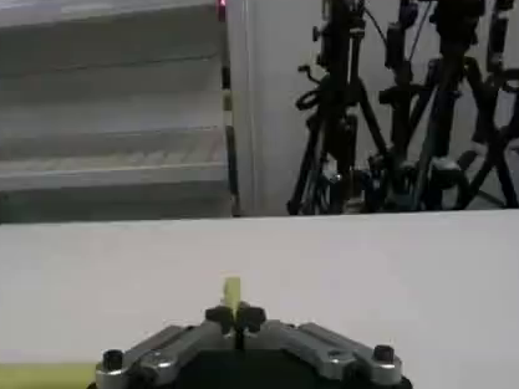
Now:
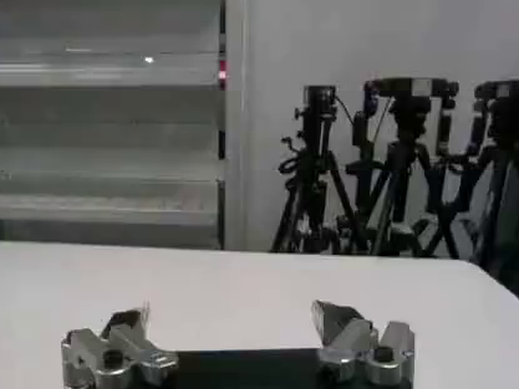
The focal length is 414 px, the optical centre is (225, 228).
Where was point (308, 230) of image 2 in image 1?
[335, 175]
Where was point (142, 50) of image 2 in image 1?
out of view
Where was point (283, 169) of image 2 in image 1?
[302, 104]
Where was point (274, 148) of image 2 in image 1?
[289, 81]
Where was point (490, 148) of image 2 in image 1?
out of view
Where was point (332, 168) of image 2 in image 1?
[362, 98]
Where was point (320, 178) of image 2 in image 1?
[349, 111]
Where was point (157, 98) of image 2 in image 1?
[148, 33]
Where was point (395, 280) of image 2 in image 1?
[480, 246]
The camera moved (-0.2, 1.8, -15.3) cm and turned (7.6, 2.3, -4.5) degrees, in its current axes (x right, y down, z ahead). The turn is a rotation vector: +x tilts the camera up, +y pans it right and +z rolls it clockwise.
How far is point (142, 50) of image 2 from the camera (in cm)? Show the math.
Match in image 1: out of view, so can't triangulate
Estimated depth ≈ 139.9 cm
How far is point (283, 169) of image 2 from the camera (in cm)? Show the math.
Match in image 1: (302, 104)
Lens distortion: small
Without the rotation = (302, 104) rotated by (-7.6, -2.3, 4.5) degrees = (290, 168)
Parallax in x = 290 - 283 = 7 px, too small to triangulate
Estimated depth ≈ 132.3 cm
